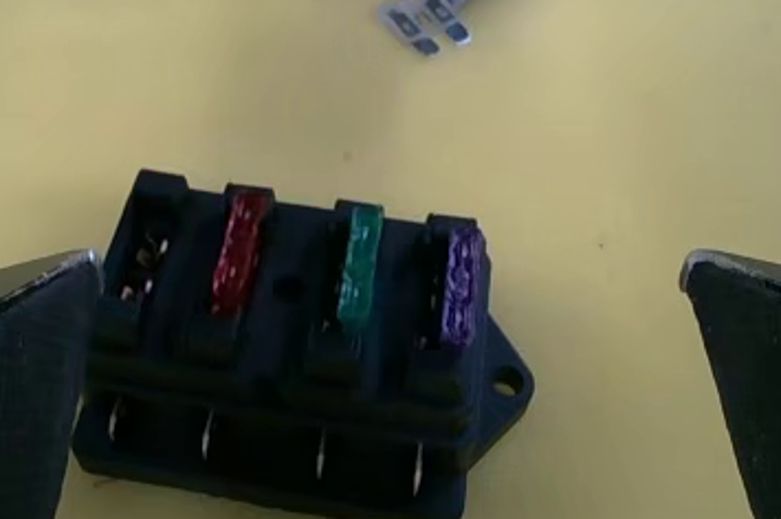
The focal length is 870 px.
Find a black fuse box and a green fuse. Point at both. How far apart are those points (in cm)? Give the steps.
Black fuse box: at (295, 357), depth: about 12.2 cm
Green fuse: at (364, 232), depth: about 12.6 cm
Offset across the image: about 2.0 cm
Depth offset = 12.6 - 12.2 = 0.4 cm
Straight-line distance = sqrt(offset across the image^2 + depth offset^2) = sqrt(2.0^2 + 0.4^2) = 2.0 cm
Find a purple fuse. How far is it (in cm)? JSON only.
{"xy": [467, 240], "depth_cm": 12.5}
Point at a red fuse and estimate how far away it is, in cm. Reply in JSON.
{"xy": [232, 280], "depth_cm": 12.1}
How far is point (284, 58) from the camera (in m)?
0.197
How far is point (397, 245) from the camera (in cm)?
13.3
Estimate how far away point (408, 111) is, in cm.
18.8
